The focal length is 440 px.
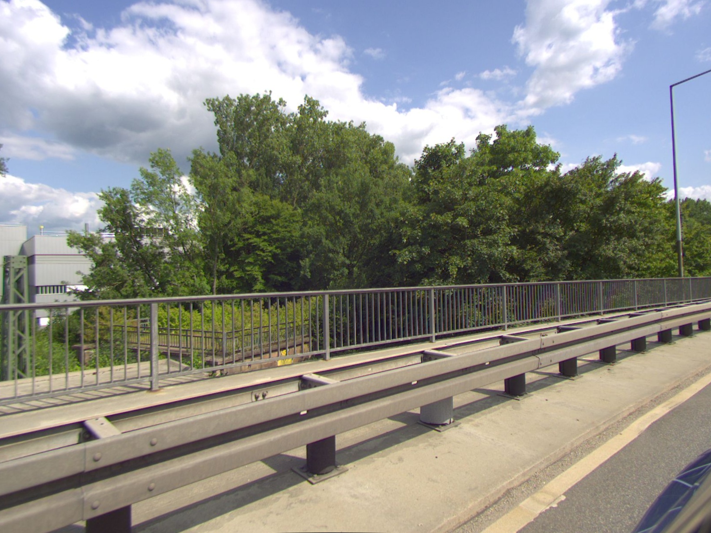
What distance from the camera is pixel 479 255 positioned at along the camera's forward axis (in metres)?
18.8

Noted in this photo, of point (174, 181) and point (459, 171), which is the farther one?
point (174, 181)

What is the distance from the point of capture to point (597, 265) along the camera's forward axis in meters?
18.9

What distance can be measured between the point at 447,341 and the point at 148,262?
24.0 metres

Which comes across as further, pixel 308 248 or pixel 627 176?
pixel 308 248

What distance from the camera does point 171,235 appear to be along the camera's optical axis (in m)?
30.6

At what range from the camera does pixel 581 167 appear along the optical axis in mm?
22312

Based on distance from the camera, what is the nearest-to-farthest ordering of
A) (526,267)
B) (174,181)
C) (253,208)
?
(526,267)
(174,181)
(253,208)

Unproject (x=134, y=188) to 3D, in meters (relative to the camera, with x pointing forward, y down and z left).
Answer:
(30.28, -5.26, 15.59)

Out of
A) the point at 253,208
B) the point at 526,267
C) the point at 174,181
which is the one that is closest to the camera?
the point at 526,267

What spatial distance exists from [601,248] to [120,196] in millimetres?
30662

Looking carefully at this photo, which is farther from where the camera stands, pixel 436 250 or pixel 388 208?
pixel 388 208

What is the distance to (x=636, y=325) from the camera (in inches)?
254

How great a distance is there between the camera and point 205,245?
34807mm

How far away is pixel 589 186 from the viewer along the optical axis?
67.3ft

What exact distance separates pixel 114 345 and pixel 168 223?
12.7 metres

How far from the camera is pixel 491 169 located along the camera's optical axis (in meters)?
22.8

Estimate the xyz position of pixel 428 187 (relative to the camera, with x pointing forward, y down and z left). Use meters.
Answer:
(23.58, -4.02, -3.85)

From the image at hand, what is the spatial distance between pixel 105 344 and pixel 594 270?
71.1ft

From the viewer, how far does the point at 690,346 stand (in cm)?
783

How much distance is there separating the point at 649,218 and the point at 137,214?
2885cm

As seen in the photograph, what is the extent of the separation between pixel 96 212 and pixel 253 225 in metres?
12.0

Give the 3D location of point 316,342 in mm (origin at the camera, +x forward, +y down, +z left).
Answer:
(25729, 4283, 2294)
